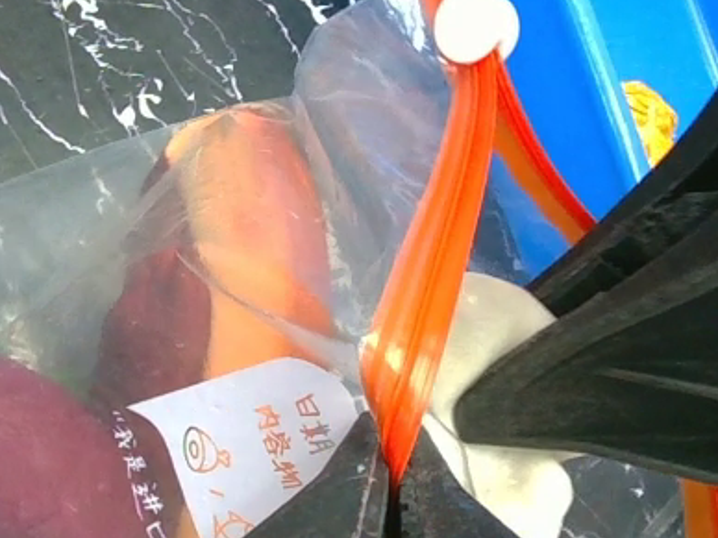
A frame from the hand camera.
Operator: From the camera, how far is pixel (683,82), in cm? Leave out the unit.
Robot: 57.1
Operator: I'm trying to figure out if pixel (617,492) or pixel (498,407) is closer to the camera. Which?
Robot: pixel (498,407)
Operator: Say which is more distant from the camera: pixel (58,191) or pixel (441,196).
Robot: pixel (58,191)
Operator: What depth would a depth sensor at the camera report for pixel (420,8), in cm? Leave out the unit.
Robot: 16.6
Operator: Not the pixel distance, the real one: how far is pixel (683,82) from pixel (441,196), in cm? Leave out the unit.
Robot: 50.2
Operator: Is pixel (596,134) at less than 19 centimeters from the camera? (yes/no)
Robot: No.
